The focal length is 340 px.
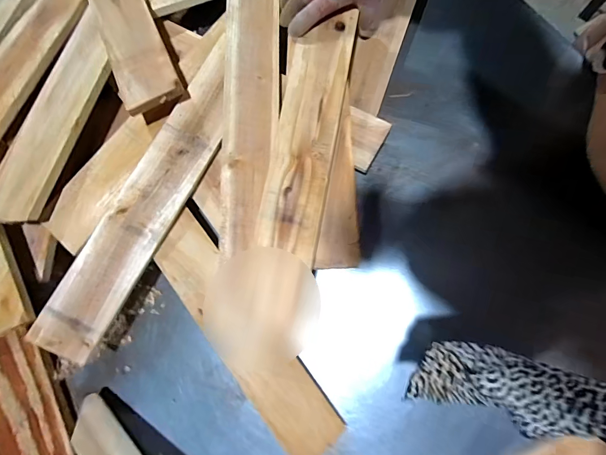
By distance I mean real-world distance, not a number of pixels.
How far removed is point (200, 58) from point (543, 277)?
59.5 centimetres

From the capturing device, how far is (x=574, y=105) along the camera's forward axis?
1.606 feet

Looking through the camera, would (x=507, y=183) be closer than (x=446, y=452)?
No

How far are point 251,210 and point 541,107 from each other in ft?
1.517

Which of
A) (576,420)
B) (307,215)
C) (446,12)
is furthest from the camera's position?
(446,12)

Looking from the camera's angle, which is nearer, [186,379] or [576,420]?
[576,420]

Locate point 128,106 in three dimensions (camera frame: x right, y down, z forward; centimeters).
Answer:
(-23.6, -16.5, 44.9)

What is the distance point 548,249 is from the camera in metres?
0.469

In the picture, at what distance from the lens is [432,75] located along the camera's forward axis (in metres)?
0.535

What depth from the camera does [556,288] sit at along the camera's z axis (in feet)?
1.504

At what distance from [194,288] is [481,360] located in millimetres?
350

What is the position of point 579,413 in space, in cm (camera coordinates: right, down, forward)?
(18.8, 12.6, 23.4)

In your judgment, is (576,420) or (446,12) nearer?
(576,420)

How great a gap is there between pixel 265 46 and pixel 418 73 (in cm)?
24.9

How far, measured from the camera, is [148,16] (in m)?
0.490

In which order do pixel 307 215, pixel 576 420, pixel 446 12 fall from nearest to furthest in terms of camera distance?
pixel 576 420, pixel 307 215, pixel 446 12

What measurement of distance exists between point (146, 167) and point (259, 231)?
192 mm

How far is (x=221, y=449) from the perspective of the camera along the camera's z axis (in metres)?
0.464

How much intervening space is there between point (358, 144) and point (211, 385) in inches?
16.07

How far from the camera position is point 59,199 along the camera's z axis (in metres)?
0.472

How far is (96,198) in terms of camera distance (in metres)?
0.469

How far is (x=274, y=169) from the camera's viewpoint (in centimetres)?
44.2

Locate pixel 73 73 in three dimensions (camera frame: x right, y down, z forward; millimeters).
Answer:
(-335, -225, 482)
